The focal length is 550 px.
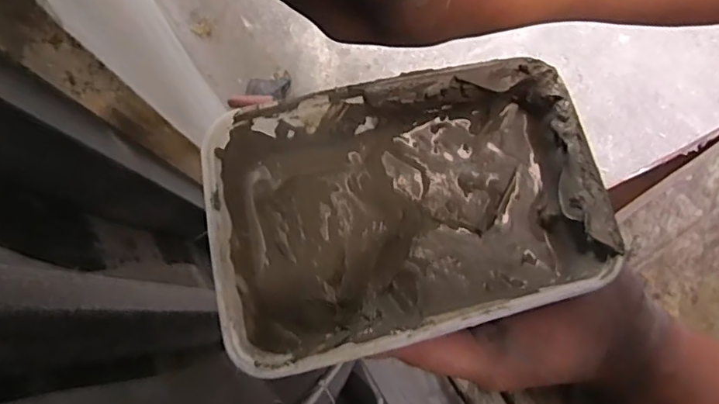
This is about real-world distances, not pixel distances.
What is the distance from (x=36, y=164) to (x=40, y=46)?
55mm

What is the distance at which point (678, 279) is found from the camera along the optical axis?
32.2cm

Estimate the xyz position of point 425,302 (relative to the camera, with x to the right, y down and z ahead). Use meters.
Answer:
(0.030, 0.046, 0.251)

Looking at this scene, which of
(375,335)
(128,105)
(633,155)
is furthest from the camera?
(633,155)

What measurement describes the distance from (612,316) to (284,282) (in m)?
0.158

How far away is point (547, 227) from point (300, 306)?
0.126 m

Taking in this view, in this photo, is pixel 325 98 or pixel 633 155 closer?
pixel 325 98

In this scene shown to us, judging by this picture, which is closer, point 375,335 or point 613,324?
point 375,335

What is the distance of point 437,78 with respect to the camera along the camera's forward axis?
26.1cm

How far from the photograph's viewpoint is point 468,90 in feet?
0.871

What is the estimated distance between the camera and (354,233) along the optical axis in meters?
0.271

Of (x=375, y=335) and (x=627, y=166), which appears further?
(x=627, y=166)

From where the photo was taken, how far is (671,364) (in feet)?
0.869

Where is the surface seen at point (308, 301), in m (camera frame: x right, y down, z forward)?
(-0.024, 0.047, 0.264)

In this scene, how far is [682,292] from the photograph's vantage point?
320mm

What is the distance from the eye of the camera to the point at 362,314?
0.260 m

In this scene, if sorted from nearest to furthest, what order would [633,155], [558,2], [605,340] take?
[605,340]
[558,2]
[633,155]

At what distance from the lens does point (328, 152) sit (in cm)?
27.8

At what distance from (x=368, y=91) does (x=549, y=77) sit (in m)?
0.088

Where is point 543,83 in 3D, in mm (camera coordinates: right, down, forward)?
(90, -58, 265)

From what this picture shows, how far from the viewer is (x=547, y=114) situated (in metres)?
0.266

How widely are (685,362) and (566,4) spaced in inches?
8.01

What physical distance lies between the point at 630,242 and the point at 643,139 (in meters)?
0.930
